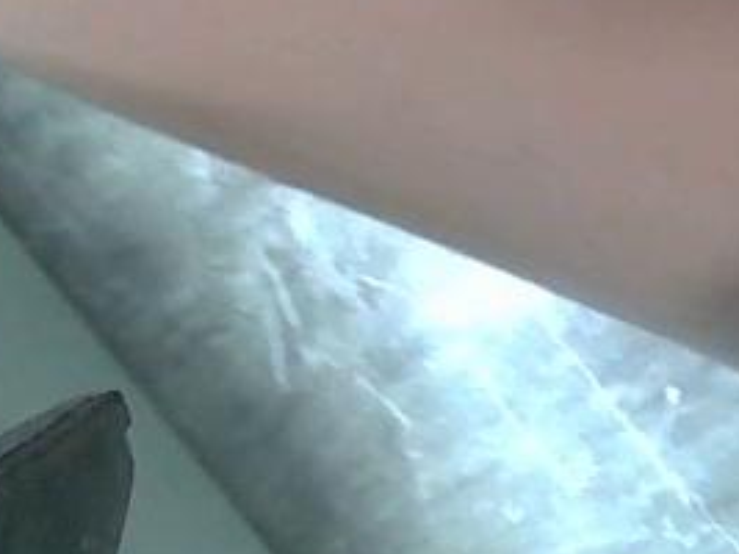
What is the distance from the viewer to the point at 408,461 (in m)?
0.32

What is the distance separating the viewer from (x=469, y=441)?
0.32 meters

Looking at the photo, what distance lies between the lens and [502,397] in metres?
0.31

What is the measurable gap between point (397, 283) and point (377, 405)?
0.04 metres

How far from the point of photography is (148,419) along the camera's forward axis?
0.30 meters

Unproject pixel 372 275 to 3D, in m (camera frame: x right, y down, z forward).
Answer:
(0.002, 0.000, 0.297)

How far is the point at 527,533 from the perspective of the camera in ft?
1.08

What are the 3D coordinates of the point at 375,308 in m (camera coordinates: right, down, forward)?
(0.002, 0.008, 0.302)

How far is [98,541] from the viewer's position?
0.469 feet

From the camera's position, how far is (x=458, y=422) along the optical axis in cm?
31.5

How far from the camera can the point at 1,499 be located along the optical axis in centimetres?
11.7

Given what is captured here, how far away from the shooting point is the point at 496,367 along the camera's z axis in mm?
306

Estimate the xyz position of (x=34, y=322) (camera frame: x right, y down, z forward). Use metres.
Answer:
(-0.074, 0.010, 0.280)
